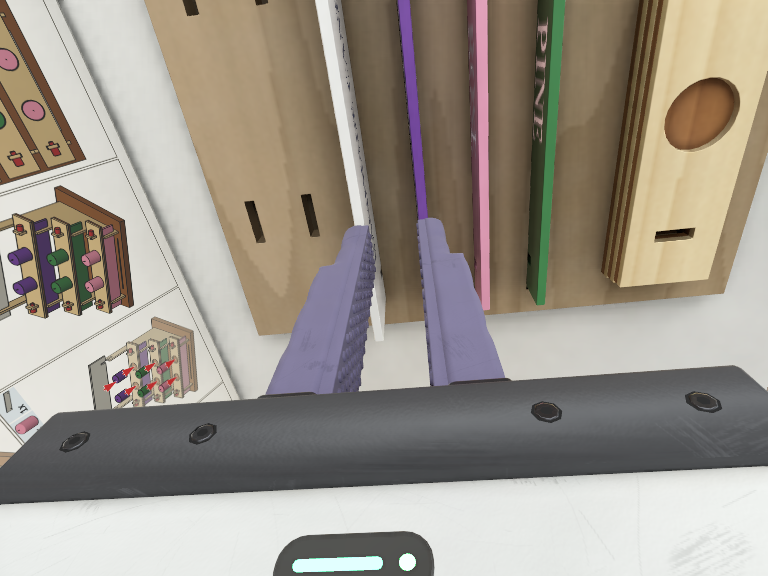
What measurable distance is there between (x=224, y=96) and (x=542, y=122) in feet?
0.622

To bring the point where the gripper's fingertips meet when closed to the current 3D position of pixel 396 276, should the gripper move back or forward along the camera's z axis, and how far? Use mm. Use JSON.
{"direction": "forward", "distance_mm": 115}

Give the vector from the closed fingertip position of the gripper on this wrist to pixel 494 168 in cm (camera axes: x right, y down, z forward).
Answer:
(6.6, -5.7, 7.3)

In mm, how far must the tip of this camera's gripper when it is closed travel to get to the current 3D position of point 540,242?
119

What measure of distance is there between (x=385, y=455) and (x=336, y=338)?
0.180 ft

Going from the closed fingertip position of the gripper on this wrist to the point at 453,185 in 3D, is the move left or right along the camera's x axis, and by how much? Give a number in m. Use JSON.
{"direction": "right", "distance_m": 0.040}

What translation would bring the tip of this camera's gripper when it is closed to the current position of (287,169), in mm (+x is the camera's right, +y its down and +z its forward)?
(-69, -58, 77)

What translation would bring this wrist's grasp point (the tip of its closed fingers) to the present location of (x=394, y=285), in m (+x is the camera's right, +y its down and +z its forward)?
(0.002, 0.018, 0.119)

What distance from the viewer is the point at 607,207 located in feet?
0.955

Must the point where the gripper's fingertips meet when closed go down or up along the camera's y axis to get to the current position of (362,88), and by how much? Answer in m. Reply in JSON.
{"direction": "up", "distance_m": 0.099}

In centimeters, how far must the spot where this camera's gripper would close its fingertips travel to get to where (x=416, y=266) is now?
11.2

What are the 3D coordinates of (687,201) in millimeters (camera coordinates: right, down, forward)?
(181, -51, 257)

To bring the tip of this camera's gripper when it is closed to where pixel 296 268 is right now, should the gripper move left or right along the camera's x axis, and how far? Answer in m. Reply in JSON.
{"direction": "left", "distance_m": 0.071}

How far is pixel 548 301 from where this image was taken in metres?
0.330

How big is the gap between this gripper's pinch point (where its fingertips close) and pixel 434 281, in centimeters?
7.0

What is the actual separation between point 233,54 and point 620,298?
31.2 centimetres

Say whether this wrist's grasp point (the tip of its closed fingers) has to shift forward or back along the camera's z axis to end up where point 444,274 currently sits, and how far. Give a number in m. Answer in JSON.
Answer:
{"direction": "back", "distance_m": 0.064}

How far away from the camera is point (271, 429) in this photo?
0.074 m

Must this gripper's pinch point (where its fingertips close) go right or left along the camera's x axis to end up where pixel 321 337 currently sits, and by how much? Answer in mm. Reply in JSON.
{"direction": "left", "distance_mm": 23}

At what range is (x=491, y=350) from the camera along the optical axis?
104 mm
